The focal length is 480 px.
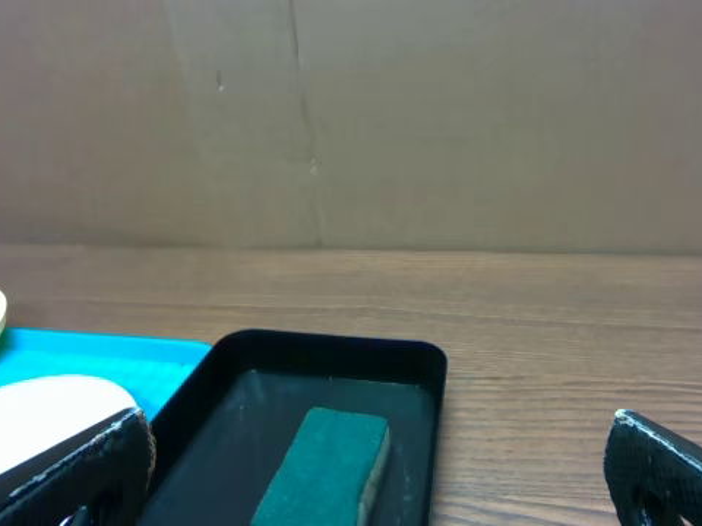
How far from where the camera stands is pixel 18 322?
1.755ft

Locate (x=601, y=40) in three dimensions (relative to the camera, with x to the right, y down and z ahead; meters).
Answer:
(0.262, -0.232, 0.476)

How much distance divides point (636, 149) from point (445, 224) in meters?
0.235

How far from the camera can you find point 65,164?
2.292 ft

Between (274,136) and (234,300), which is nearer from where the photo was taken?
(234,300)

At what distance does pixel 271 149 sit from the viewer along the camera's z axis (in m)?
0.615

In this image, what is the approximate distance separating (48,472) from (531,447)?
313 millimetres

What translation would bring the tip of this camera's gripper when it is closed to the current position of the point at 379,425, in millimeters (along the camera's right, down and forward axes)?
(14, 71, 211)

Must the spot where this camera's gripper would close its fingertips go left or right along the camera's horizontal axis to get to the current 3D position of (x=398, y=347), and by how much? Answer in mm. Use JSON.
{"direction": "right", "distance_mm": 33}

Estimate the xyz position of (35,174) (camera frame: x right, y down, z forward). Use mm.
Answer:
(-465, -131, 721)

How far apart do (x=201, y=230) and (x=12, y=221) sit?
332mm

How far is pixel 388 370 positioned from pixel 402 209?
283 millimetres

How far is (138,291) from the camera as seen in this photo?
0.585 metres

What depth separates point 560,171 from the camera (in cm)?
54.6

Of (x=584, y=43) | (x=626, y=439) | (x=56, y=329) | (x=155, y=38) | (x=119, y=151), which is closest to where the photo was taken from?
(x=626, y=439)

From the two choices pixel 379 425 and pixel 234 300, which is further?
pixel 234 300

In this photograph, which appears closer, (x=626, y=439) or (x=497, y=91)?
(x=626, y=439)

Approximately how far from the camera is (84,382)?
384mm

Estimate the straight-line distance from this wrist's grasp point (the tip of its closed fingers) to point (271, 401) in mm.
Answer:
301

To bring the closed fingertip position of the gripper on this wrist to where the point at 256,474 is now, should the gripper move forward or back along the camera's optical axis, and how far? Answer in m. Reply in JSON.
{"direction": "forward", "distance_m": 0.219}

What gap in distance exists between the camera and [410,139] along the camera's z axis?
570mm

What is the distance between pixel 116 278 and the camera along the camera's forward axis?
621 millimetres

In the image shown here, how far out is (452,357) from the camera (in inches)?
16.37

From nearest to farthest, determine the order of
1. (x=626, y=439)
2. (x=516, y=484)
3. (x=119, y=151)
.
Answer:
(x=626, y=439), (x=516, y=484), (x=119, y=151)

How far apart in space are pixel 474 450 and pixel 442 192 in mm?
349

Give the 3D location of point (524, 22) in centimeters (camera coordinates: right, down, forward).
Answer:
(18.3, -25.3, 48.6)

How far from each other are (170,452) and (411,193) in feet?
1.321
